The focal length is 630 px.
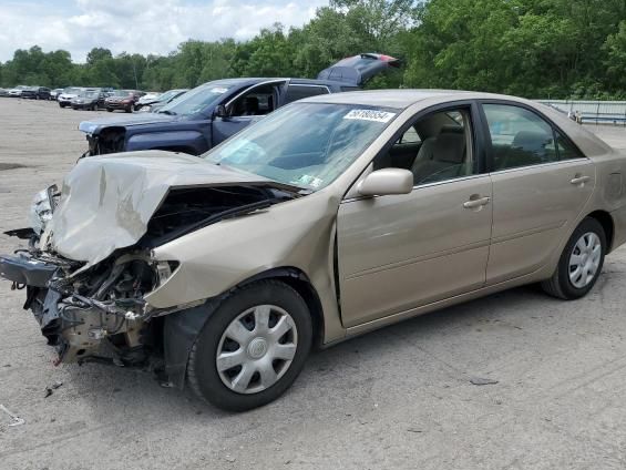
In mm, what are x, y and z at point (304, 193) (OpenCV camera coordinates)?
(-49, -234, 3552)

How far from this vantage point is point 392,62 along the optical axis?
13499 mm

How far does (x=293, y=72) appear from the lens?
7367 cm

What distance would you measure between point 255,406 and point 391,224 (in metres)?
1.28

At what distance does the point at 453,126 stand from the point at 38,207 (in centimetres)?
291

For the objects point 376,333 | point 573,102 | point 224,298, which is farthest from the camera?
point 573,102

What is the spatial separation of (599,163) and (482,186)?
1417mm

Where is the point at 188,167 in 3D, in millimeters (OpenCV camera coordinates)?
(-721, -389, 3682)

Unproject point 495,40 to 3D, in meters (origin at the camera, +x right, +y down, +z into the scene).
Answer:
(13.86, -14.73, 47.61)

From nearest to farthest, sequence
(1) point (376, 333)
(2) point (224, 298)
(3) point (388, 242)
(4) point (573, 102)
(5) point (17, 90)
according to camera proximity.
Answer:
(2) point (224, 298)
(3) point (388, 242)
(1) point (376, 333)
(4) point (573, 102)
(5) point (17, 90)

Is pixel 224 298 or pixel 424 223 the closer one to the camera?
pixel 224 298

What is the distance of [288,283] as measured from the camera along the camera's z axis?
3.44 m

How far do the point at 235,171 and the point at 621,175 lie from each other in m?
3.24

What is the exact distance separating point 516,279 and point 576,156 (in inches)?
44.2

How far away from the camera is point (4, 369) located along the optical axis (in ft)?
12.4

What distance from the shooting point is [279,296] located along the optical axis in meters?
3.30

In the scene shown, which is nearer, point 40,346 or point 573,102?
point 40,346

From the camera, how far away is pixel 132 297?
3.09 m

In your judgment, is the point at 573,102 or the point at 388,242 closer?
the point at 388,242

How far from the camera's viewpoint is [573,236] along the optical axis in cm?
484

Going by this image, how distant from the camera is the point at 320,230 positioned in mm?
3433

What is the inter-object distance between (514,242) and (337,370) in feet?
5.23

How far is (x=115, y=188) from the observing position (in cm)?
358
